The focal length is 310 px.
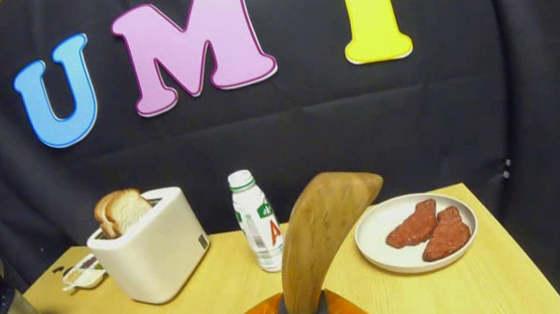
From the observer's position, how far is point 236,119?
0.674 meters

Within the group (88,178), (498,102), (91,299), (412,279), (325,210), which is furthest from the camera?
(88,178)

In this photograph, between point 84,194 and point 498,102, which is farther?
point 84,194

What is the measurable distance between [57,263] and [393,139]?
1099 millimetres

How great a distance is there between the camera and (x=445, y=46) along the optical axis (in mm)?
587

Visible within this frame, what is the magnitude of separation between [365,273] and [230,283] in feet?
0.764

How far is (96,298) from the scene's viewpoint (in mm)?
506

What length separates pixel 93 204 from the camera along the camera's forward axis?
0.774 m

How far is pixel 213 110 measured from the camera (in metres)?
0.670

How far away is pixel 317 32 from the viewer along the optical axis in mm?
601

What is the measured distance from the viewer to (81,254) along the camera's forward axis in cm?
73.8

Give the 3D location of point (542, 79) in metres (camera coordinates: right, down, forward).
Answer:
(0.626, -0.217, 0.494)

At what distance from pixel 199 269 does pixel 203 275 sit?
0.089ft

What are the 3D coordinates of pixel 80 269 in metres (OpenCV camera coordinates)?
(-0.530, 0.331, 0.611)

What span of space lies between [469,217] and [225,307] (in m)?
0.417

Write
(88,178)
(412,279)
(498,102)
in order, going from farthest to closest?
(88,178) → (498,102) → (412,279)

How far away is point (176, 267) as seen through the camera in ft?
1.652

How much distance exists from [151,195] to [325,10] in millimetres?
579

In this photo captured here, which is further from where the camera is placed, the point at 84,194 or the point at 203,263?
the point at 84,194

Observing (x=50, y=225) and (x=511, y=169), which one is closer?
(x=511, y=169)

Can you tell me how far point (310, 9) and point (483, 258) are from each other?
627mm

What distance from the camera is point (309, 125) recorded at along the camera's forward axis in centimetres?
66.8

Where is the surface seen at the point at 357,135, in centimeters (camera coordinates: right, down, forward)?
(17.5, -5.6, 67.0)
